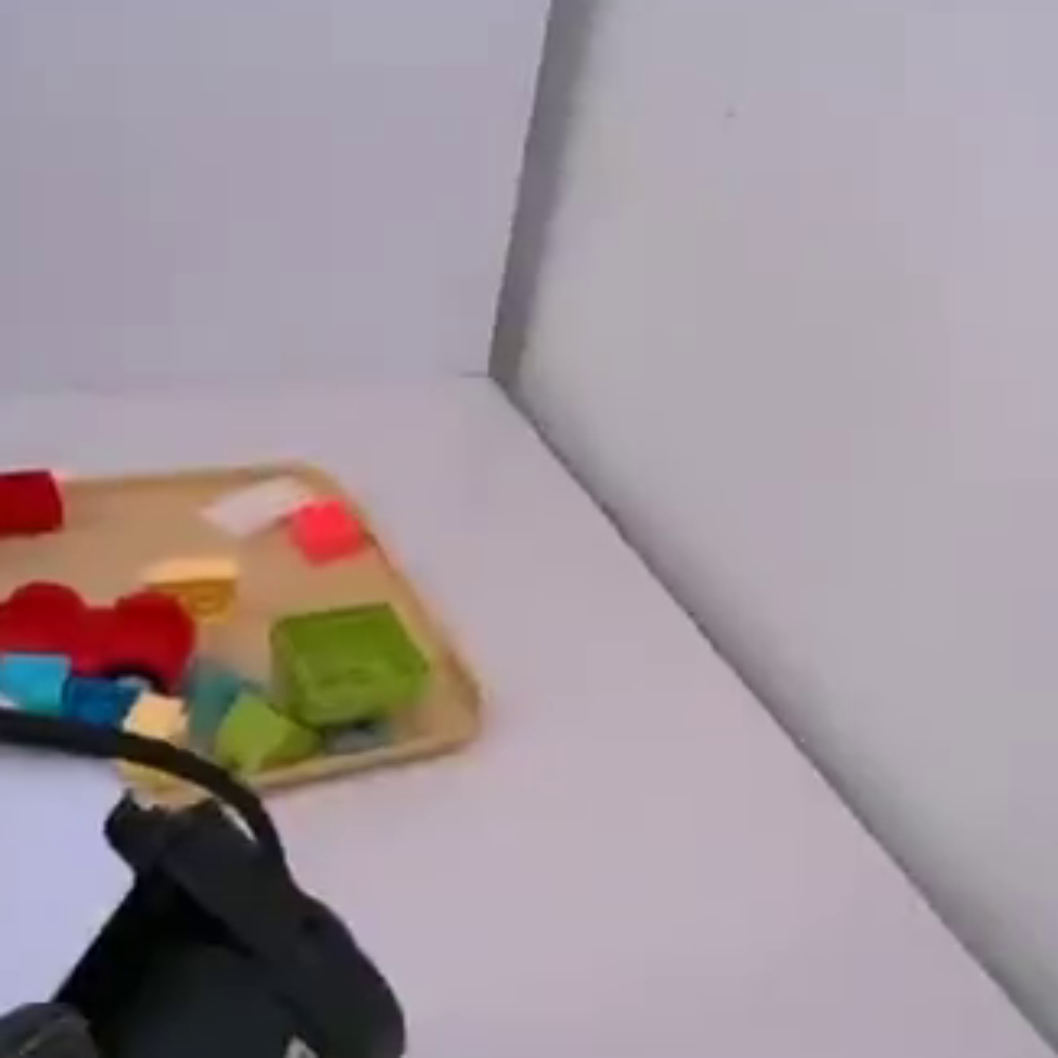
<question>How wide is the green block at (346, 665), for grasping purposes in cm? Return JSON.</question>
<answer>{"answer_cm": 7.1}</answer>
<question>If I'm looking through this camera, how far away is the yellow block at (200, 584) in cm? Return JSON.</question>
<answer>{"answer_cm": 67.4}</answer>
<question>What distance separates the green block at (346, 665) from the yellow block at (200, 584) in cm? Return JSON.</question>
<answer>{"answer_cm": 10.5}</answer>
